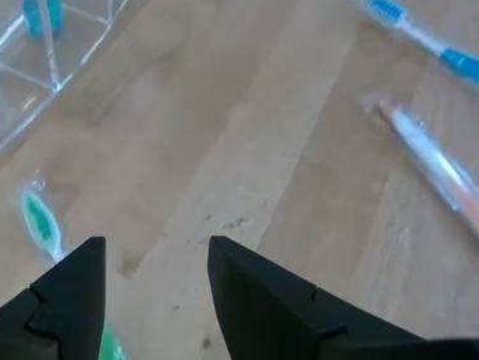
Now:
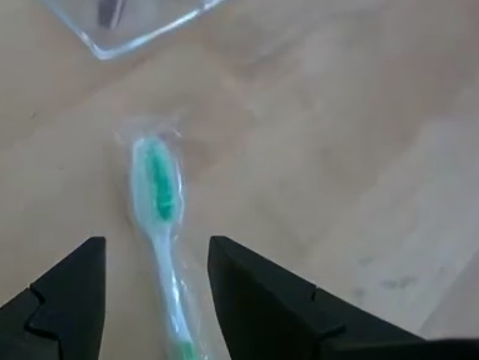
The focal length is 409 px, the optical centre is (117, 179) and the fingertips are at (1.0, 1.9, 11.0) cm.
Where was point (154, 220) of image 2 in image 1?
[42, 241]
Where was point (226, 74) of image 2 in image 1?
[81, 131]
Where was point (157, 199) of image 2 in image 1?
[40, 228]
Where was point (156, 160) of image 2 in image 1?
[31, 205]
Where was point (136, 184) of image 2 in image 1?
[29, 224]
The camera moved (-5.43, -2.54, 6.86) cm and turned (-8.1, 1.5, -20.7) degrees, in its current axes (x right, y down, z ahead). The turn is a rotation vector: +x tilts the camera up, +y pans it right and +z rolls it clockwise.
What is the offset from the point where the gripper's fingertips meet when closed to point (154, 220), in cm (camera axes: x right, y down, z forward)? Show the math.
In image 1: (42, 241)
Lens distortion: small
With the camera's turn undone = (42, 241) rotated by (8.1, -1.5, 20.7) degrees = (25, 152)
Parallax in x = 25 - 154 = -129 px
Pixels from centre = 25 - 117 = -92 px
Depth = (focal length × move right - pixels from centre × move ahead) / parallax = (409 × (-5.43) - (-92) × 6.86) / (-129) = (-2220.87 - (-631.12)) / (-129) = -1589.75 / (-129) = 12.3 cm
Right of the camera = (x - centre x) × depth / focal length = (154 - 117) × 12.3 / 409 = 1.1 cm
Down from the camera = (y - centre y) × depth / focal length = (220 - 179) × 12.3 / 409 = 1.2 cm
From the fingertips = (right, down, depth) - fingertips = (1.1, 1.2, 12.3) - (1.0, 1.9, 11.0) = (0.1, -0.7, 1.3) cm
Between the fingers? maybe
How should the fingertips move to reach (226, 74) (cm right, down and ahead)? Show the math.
In image 1: (81, 131)
Lens distortion: small
With the camera's turn undone = (81, 131) rotated by (8.1, -1.5, 20.7) degrees = (100, 60)
Parallax in x = 100 - 226 = -126 px
Pixels from centre = 100 - 117 = -17 px
Depth = (focal length × move right - pixels from centre × move ahead) / parallax = (409 × (-5.43) - (-17) × 6.86) / (-126) = (-2220.87 - (-116.62)) / (-126) = -2104.25 / (-126) = 16.7 cm
Right of the camera = (x - centre x) × depth / focal length = (226 - 117) × 16.7 / 409 = 4.5 cm
Down from the camera = (y - centre y) × depth / focal length = (74 - 179) × 16.7 / 409 = -4.3 cm
From the fingertips = (right, down, depth) - fingertips = (4.5, -4.3, 16.7) - (1.0, 1.9, 11.0) = (3.5, -6.2, 5.7) cm
Between the fingers? no
